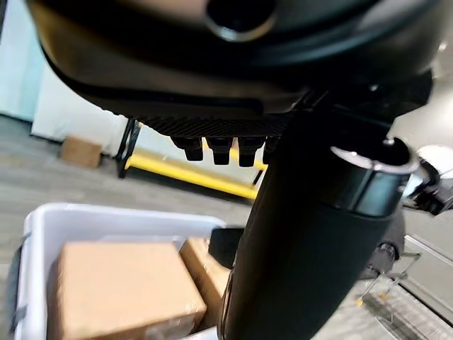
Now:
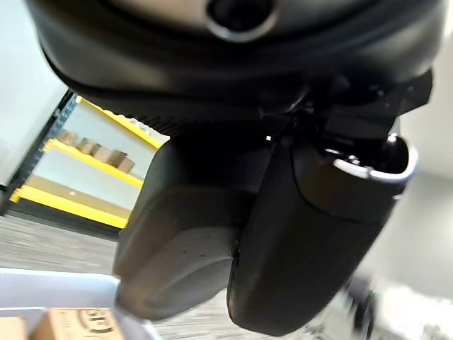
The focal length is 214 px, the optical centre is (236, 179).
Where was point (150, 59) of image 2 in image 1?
on the gripper
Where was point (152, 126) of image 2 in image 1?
on the gripper
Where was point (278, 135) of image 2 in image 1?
on the gripper
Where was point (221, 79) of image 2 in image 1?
on the gripper
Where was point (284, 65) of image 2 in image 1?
on the gripper
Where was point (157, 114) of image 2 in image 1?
on the gripper
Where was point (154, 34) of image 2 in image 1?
on the gripper
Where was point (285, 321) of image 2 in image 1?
on the gripper
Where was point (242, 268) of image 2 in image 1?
on the gripper
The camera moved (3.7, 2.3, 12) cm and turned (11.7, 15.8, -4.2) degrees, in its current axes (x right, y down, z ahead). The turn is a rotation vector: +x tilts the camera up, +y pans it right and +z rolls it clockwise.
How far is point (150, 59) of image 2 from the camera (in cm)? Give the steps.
Match in image 1: it moves with the camera, so can't triangulate
Depth ≈ 4.6 cm
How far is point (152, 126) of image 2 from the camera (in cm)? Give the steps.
Match in image 1: it moves with the camera, so can't triangulate
Depth ≈ 7.4 cm
